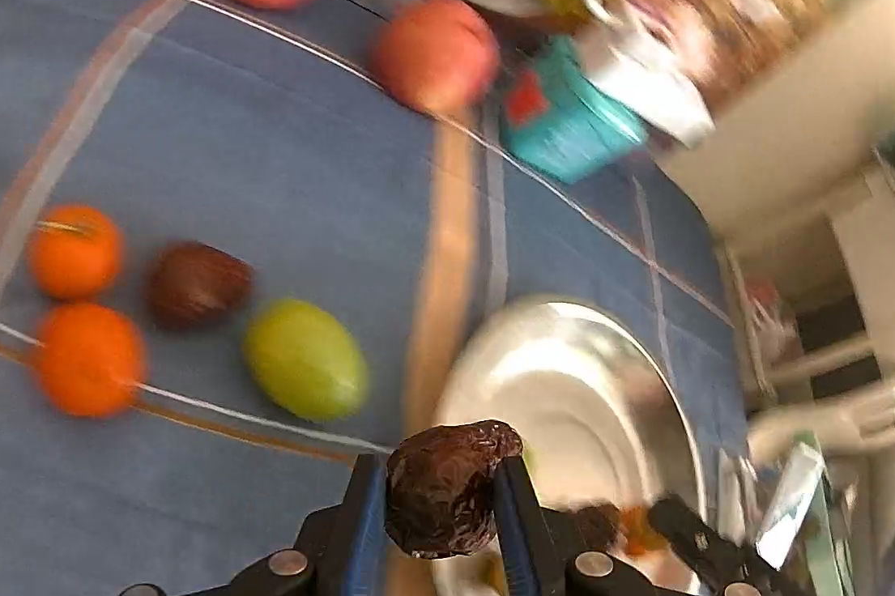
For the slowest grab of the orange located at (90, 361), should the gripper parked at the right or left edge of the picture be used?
right
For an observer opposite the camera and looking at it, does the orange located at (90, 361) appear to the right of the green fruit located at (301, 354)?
yes
